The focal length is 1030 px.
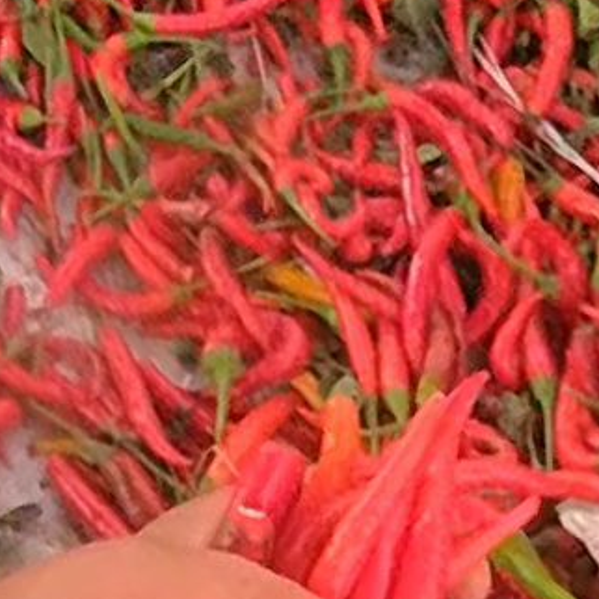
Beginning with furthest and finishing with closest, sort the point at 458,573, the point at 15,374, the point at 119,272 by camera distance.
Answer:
the point at 119,272 > the point at 15,374 > the point at 458,573

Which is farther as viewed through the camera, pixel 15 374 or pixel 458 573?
pixel 15 374

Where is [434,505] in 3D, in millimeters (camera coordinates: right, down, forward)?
(27, 42, 221)

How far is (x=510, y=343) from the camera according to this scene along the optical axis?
0.366 metres

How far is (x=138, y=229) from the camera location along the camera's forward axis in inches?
15.45

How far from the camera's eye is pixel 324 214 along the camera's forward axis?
0.392 meters

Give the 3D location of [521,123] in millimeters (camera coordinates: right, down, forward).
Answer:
(90, -73, 434)

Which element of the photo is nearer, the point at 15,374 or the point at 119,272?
the point at 15,374

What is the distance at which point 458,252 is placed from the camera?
1.286 ft

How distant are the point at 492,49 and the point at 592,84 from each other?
0.051 m

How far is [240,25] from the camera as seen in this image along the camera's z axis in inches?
18.10

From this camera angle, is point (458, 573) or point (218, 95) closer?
point (458, 573)

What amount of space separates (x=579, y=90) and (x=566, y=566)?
8.39 inches

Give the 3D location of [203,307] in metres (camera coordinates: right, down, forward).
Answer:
(-0.036, 0.003, 0.390)

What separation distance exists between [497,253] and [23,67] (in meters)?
0.215

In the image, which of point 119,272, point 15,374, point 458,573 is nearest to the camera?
point 458,573

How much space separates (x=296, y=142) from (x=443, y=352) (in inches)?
4.65

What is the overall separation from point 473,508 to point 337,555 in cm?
3.3

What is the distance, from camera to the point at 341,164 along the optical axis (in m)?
0.418

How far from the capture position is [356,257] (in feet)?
1.279

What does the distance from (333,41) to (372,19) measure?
0.092 ft

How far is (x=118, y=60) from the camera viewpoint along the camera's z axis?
1.461ft

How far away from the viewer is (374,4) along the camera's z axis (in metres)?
0.473
